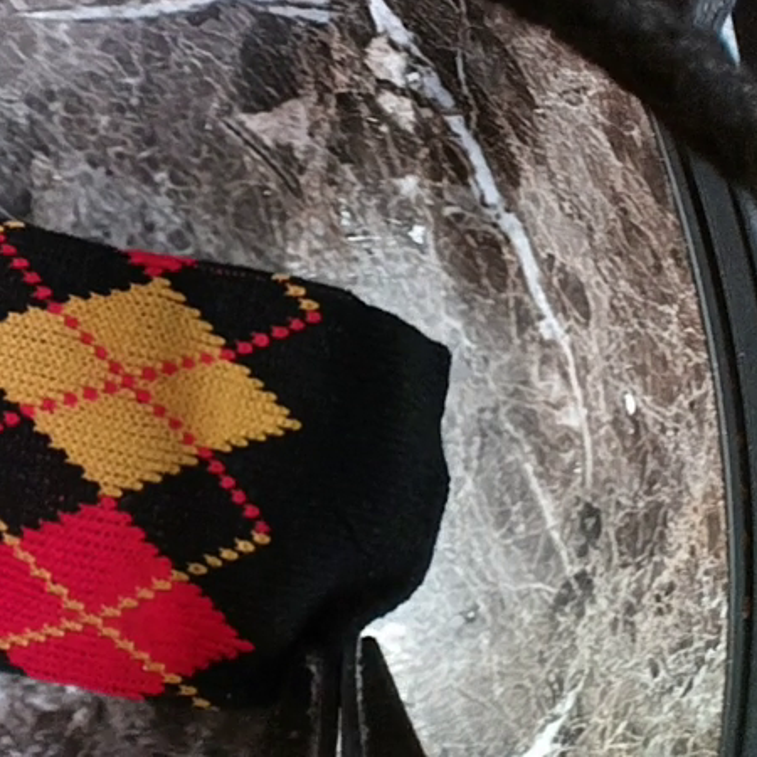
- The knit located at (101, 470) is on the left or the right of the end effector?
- left
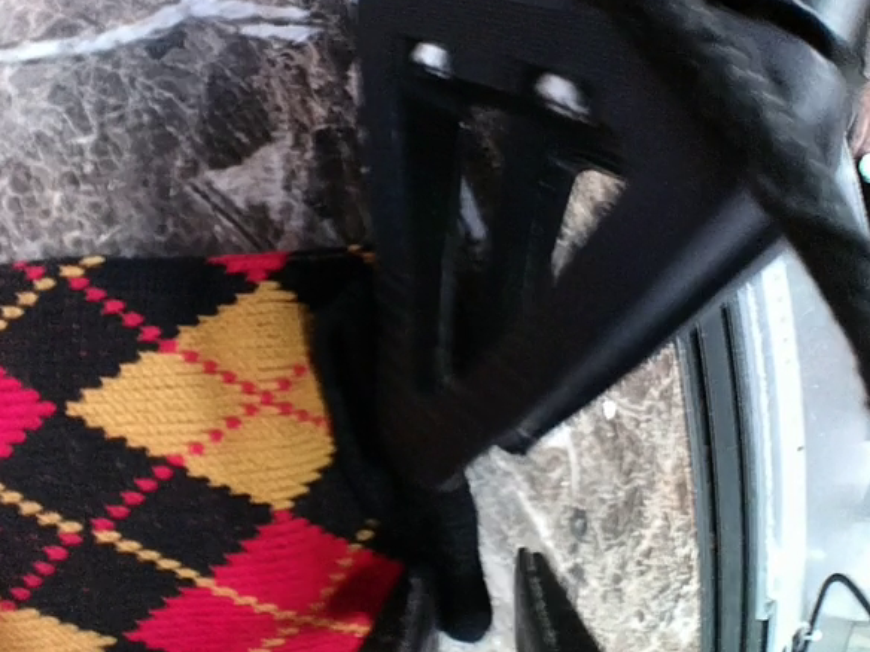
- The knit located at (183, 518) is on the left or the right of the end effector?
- left
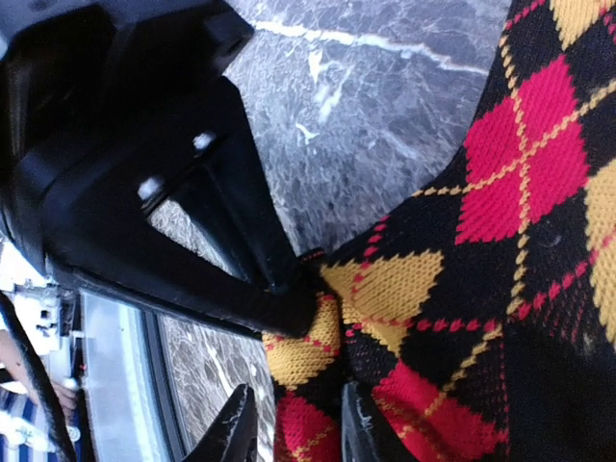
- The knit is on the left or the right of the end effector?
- right
